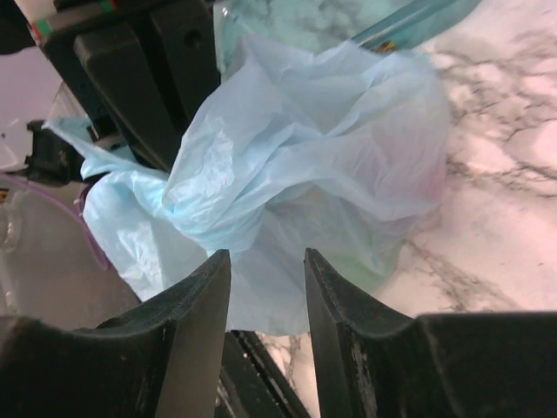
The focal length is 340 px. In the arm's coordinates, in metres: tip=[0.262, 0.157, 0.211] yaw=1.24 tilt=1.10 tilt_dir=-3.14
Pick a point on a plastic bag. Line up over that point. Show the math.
Plastic bag: pixel (316, 151)
Where the gripper would land: (360, 254)
Gap right in the picture ≈ 0.016 m, ignoring height (the point only appears left of the landing spot because of the viewpoint)
Gap up in the picture ≈ 0.048 m
Picture right, in the arm's axes = (cos(yaw), sin(yaw)) = (cos(1.24), sin(1.24)) = (0.325, 0.946)
Picture up, in the arm's axes = (-sin(yaw), cos(yaw)) = (-0.946, 0.325)
Move = gap right * picture right + gap up * picture up = 0.016 * (0.325, 0.946) + 0.048 * (-0.946, 0.325) = (-0.040, 0.031) m
Goal = tip + move = (0.262, 0.157) + (-0.040, 0.031) = (0.222, 0.188) m
Length of the move = sqrt((-0.040)^2 + 0.031^2) = 0.051 m
Lined up to begin with (within 0.02 m)? 0.051 >= 0.02, so no
